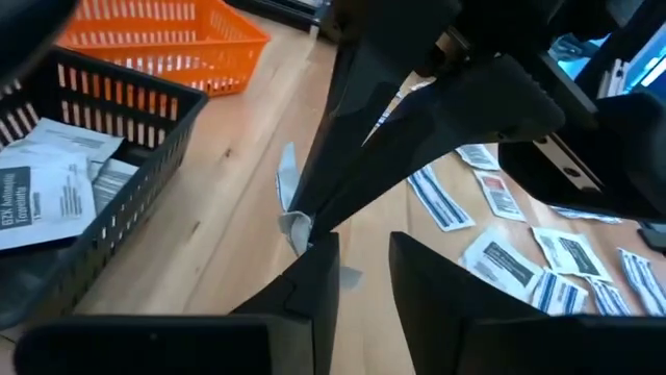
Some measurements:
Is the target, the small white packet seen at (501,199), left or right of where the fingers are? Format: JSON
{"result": "right"}

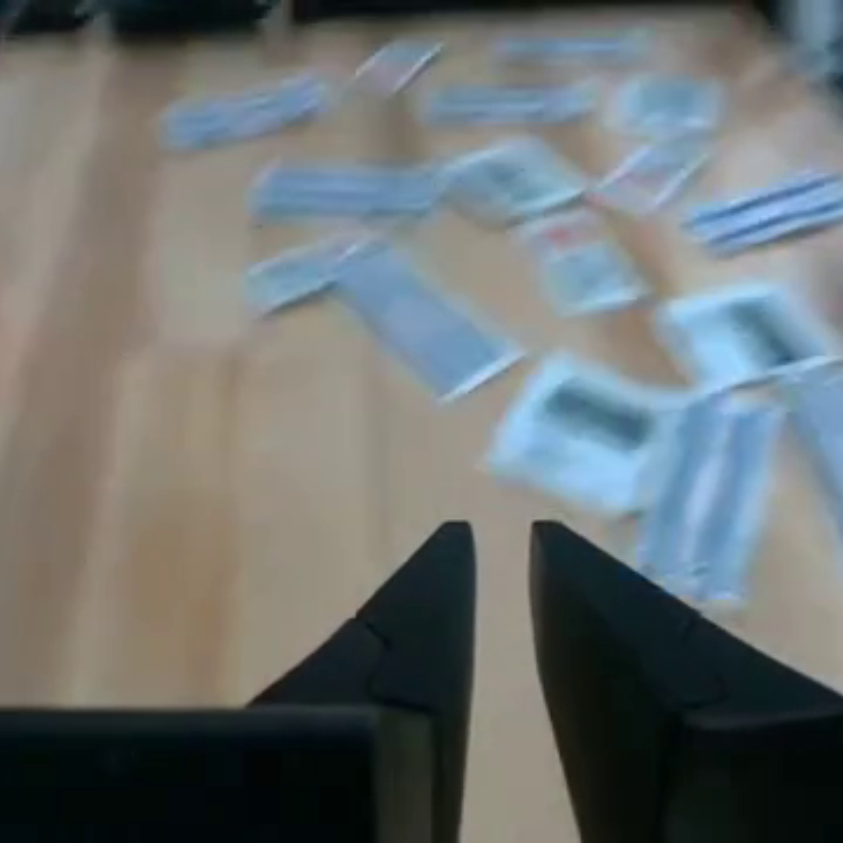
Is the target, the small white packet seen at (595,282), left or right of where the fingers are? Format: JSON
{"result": "right"}

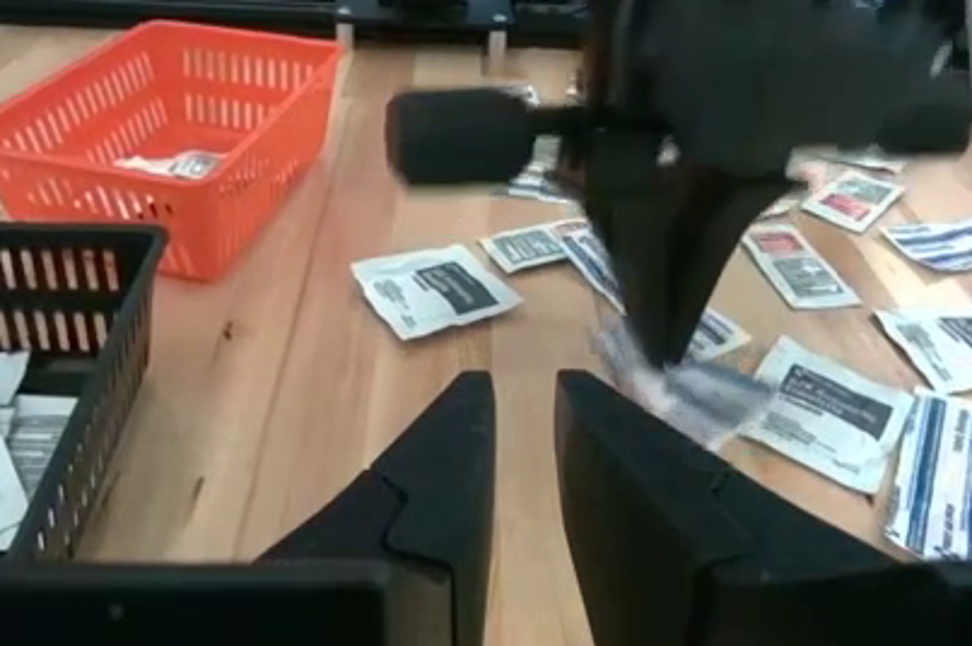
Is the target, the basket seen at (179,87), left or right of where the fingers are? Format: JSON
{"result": "left"}

